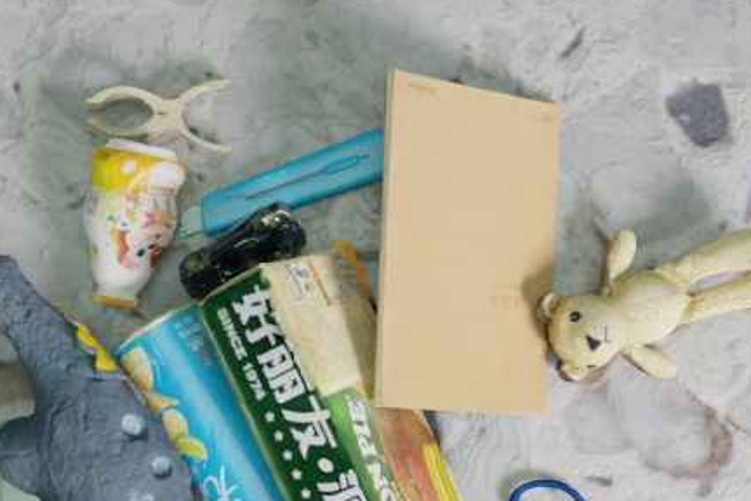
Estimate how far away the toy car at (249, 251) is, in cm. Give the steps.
Endpoints: (179, 279), (301, 223)
Physical size: about 9.0 cm
Apparent size = sqrt((301 - 179)^2 + (279 - 223)^2) = 134 px
Focal length: about 1600 px
Depth = focal length * physical size / apparent size = 1600 * 9.0 / 134 = 107.5 cm
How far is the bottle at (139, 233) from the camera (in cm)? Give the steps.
Endpoints: (143, 143), (113, 305)
Physical size: about 11.1 cm
Apparent size = sqrt((143 - 113)^2 + (305 - 143)^2) = 165 px
Depth = focal length * physical size / apparent size = 1600 * 11.1 / 165 = 107.6 cm
